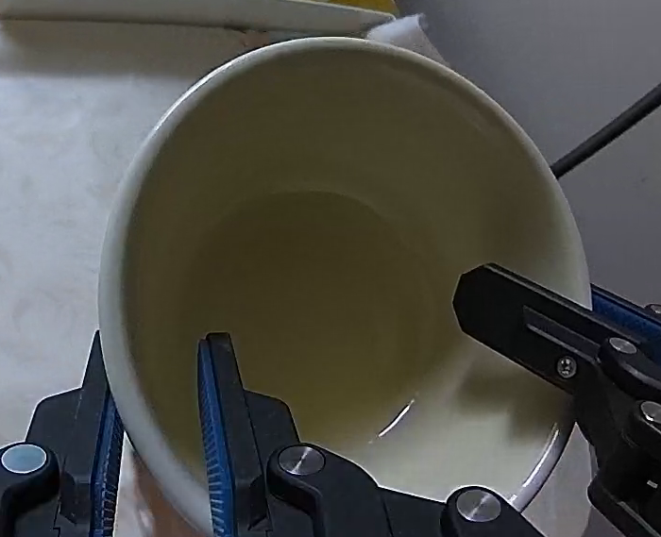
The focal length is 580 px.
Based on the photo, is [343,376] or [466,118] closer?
[466,118]

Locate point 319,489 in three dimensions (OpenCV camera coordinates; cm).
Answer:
(0.0, 2.9, 7.3)

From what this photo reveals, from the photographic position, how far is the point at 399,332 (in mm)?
155

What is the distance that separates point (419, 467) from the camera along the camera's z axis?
13.9 centimetres

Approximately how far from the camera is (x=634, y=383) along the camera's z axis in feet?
0.336

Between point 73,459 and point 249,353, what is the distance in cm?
7.4

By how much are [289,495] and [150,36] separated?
30.3cm

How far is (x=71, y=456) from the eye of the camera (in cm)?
7.4

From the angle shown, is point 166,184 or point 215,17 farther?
point 215,17

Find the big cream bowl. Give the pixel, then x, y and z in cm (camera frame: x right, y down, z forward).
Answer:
[339,267], at (0.2, 0.0, 15.0)

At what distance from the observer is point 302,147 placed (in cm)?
13.0

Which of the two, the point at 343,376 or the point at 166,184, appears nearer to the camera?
the point at 166,184

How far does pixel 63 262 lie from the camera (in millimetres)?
246

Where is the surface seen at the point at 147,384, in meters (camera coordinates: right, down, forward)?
(-0.031, 0.021, 0.096)

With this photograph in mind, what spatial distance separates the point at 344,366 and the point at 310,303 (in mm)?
20

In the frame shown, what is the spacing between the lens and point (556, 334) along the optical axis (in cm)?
11.4

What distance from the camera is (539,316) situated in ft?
0.395

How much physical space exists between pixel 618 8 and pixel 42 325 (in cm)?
68.2
